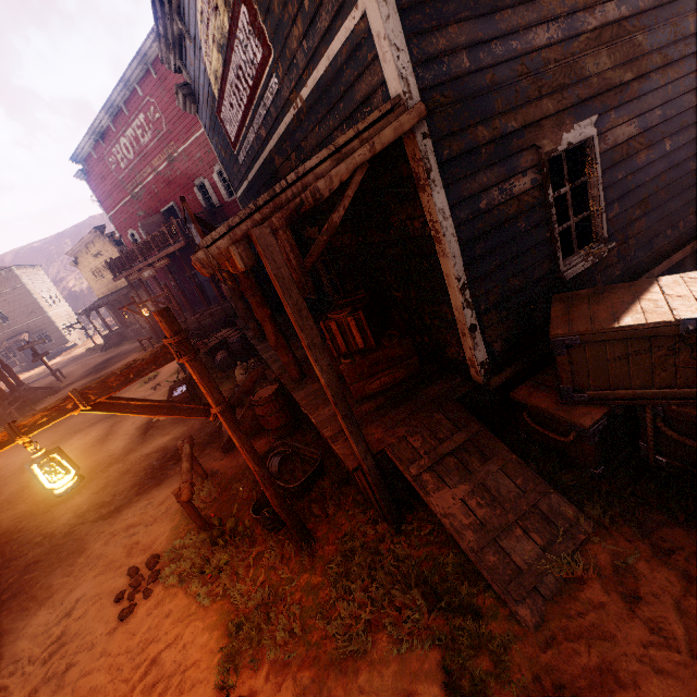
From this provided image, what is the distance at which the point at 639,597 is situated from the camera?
2.58 meters

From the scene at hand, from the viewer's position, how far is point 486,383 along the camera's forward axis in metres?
4.40

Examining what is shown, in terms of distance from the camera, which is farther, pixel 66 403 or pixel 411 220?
pixel 411 220

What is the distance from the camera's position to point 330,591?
12.7ft

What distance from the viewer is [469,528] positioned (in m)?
3.29

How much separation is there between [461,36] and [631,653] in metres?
5.21

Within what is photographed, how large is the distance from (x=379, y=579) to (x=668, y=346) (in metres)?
3.50

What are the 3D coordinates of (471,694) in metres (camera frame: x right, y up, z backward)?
(0.93, -2.62, -2.64)

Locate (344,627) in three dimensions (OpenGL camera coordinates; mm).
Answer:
(-38, -2751, -3432)

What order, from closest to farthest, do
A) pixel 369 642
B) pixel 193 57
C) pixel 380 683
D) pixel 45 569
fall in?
pixel 380 683
pixel 369 642
pixel 45 569
pixel 193 57

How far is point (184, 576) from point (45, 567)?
3.57 meters

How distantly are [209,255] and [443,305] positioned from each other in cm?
277

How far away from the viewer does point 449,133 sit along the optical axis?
3.48 metres

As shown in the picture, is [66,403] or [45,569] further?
[45,569]

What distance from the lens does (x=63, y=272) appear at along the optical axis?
235 feet

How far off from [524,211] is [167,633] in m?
6.52

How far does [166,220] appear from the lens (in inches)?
862

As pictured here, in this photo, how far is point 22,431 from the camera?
2.82 m

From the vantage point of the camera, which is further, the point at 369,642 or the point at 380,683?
the point at 369,642

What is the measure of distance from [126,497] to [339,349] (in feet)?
19.3

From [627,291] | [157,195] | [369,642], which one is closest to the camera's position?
[369,642]

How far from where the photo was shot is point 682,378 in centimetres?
317

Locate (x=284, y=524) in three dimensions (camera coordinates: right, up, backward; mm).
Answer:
(-895, -2470, -4895)
